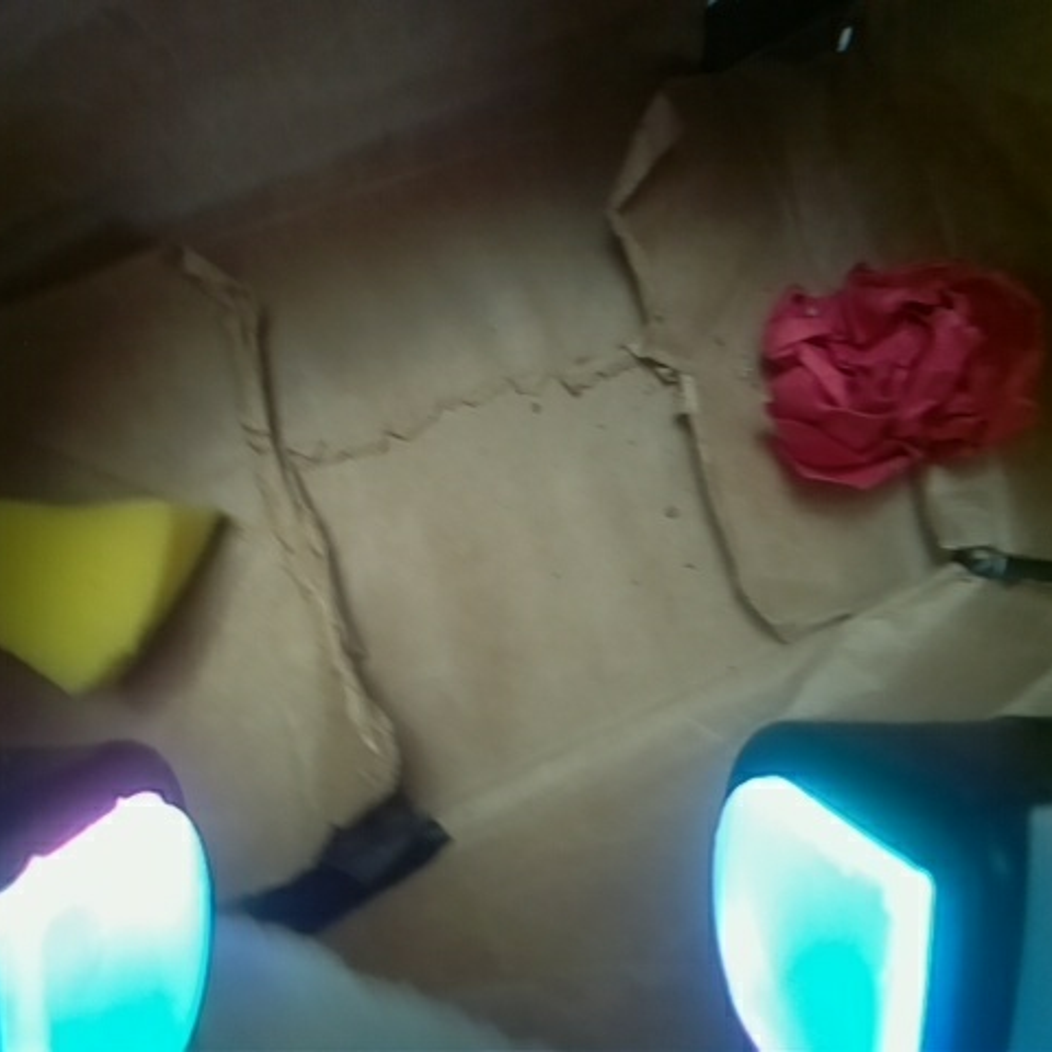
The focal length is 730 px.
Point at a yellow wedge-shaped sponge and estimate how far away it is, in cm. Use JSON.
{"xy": [47, 584], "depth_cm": 16.6}
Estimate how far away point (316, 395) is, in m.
0.200
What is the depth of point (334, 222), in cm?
20.3
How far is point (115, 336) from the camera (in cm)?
19.9
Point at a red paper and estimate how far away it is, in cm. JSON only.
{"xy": [901, 371], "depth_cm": 16.9}
